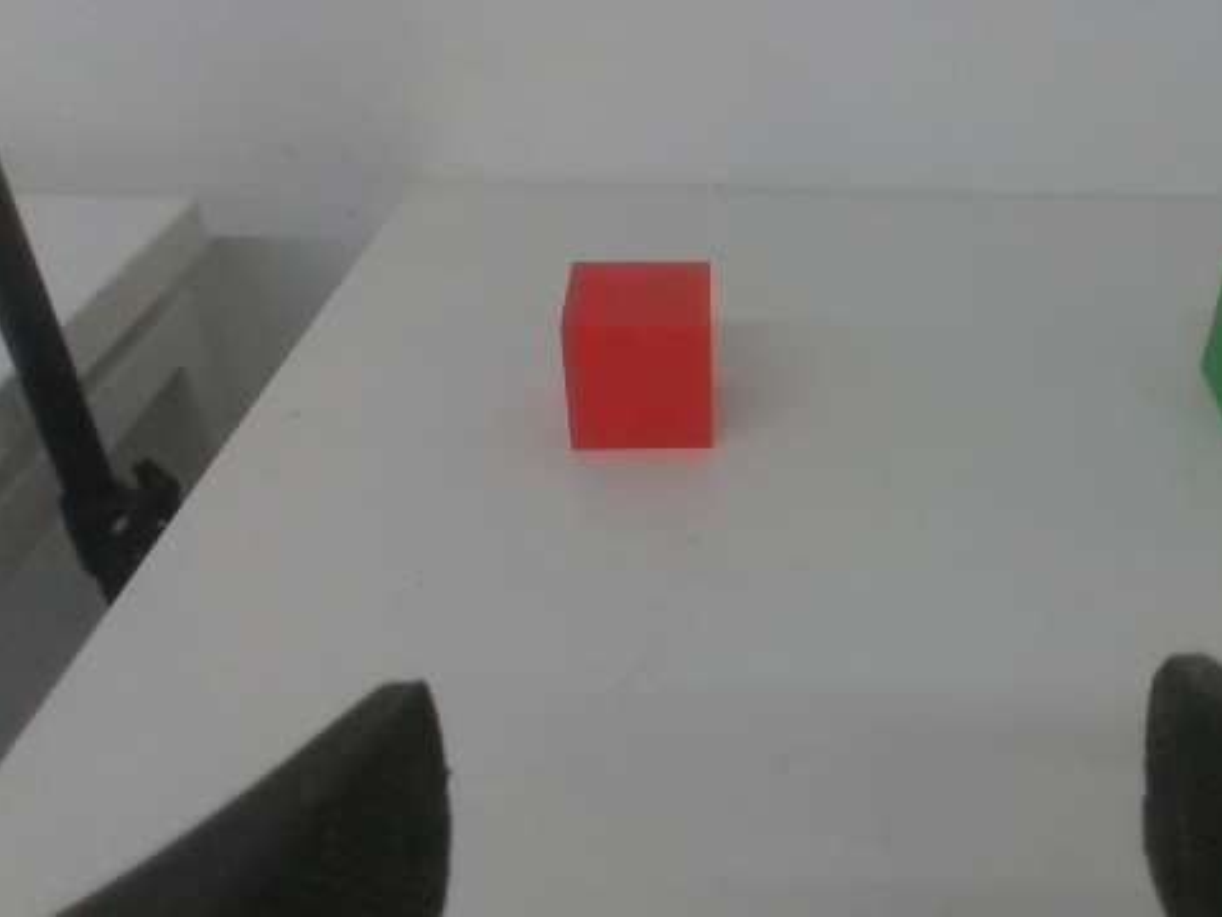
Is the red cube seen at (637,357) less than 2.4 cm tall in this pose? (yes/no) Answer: No
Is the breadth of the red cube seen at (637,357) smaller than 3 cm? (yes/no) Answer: No
